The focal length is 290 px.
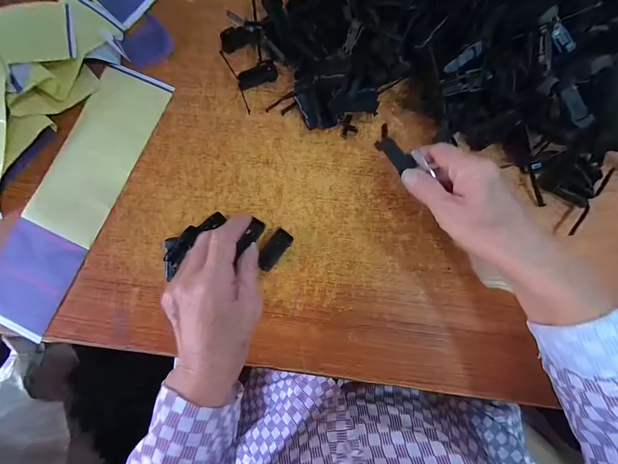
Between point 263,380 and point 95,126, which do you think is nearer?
point 95,126

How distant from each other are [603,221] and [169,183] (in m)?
0.485

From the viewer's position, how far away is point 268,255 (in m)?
0.319

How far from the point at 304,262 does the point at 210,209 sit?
0.408ft

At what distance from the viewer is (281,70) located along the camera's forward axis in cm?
34.6

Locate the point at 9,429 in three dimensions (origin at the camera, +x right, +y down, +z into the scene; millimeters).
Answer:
(-397, 261, 383)

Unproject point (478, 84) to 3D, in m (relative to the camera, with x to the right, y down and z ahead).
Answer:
(0.171, -0.149, 0.292)

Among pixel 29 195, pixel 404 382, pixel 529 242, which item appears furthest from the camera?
pixel 29 195

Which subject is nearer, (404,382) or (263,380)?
(404,382)

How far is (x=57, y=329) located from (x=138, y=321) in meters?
0.094

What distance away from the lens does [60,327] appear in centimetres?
32.4

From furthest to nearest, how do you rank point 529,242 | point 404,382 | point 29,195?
point 29,195 → point 404,382 → point 529,242

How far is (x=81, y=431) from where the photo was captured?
0.534 m

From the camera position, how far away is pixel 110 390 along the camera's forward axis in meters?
0.584

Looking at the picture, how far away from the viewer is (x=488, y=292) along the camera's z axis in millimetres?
303

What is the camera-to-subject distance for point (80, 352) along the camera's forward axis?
527 millimetres

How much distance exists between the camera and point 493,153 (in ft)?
1.052

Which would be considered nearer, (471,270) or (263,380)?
(471,270)

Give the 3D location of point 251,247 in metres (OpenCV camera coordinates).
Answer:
(-0.054, 0.015, 0.267)

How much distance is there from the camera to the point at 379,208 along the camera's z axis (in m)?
0.323

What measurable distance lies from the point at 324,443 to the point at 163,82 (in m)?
0.431

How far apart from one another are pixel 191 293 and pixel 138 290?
0.142m

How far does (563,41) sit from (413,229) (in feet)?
0.736
